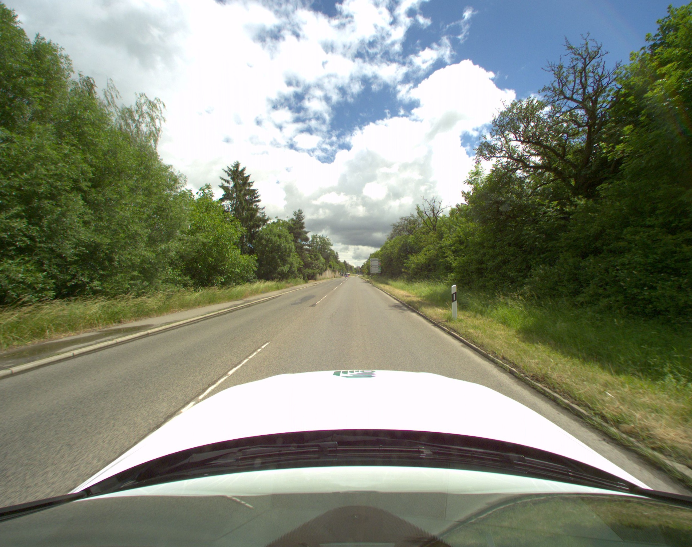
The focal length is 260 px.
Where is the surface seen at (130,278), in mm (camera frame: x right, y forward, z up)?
(-8849, 10381, -277)

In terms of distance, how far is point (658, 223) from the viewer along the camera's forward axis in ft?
19.6

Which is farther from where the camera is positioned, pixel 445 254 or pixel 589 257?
pixel 445 254

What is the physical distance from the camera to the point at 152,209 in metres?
12.4

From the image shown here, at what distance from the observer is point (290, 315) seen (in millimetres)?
9670

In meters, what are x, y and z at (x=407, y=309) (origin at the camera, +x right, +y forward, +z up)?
(2.33, 10.73, -1.55)

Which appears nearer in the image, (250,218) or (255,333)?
(255,333)

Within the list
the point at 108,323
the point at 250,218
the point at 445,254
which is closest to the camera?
the point at 108,323

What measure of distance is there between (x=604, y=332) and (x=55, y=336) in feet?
43.5

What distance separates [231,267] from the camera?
18.7 metres

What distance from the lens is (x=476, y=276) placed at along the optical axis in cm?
1366

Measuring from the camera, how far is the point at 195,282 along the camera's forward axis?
56.8 feet

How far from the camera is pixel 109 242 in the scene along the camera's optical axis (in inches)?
355

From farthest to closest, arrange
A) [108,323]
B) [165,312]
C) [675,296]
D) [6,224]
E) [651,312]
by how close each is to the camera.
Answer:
1. [165,312]
2. [108,323]
3. [6,224]
4. [651,312]
5. [675,296]

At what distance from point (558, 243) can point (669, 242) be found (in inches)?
153

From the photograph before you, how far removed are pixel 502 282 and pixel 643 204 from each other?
513 cm

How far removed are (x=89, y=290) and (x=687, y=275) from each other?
17.1 m

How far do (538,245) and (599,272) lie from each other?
2.56 m

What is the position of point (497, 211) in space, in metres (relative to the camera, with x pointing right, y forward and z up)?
(6.60, 11.67, 2.69)

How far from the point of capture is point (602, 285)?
23.7 ft

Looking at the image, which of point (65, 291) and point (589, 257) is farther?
point (65, 291)

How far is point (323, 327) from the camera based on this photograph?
292 inches

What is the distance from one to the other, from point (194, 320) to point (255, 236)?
24.3 m
